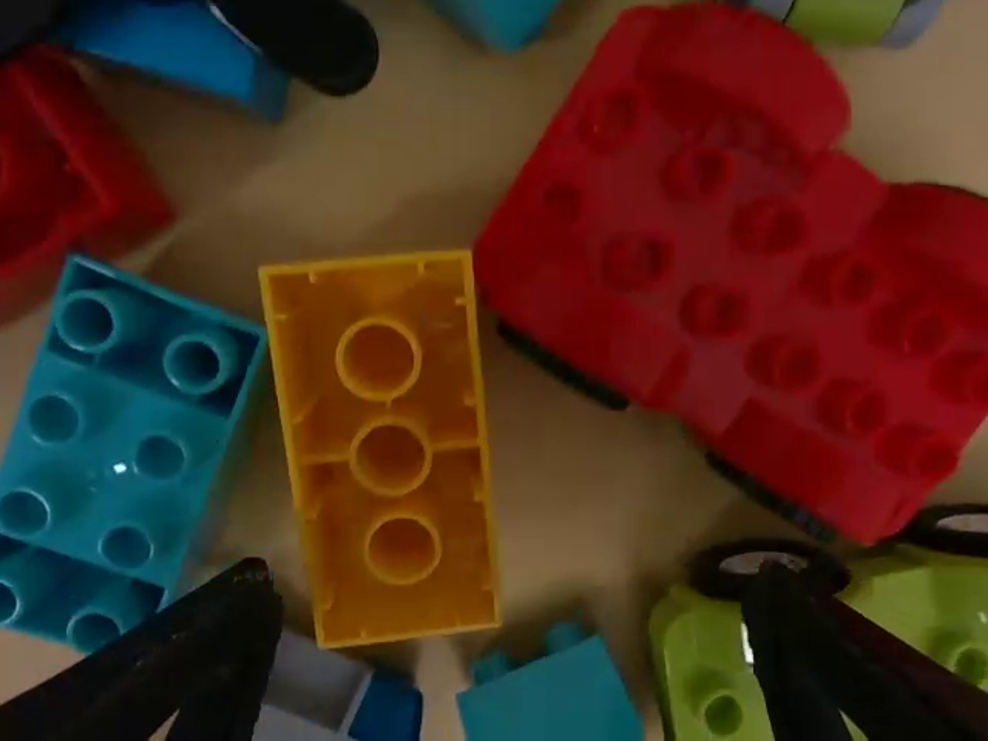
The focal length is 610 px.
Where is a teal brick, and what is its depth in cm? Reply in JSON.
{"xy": [116, 448], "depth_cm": 9.5}
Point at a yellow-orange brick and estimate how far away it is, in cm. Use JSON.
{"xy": [389, 448], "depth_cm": 10.4}
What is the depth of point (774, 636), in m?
0.086
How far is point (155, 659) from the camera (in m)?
0.064
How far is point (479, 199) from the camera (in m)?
0.114
